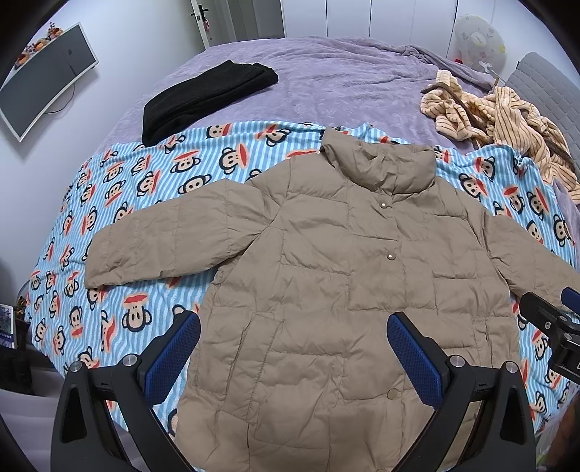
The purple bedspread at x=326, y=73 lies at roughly 614 mm from the camera.
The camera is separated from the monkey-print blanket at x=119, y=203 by 423 mm.
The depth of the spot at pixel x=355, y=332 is 261 mm.
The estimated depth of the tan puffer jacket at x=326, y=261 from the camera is 323 mm.
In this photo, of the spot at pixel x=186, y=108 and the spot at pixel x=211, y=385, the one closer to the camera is the spot at pixel x=211, y=385.
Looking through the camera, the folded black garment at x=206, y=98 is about 519 mm away.
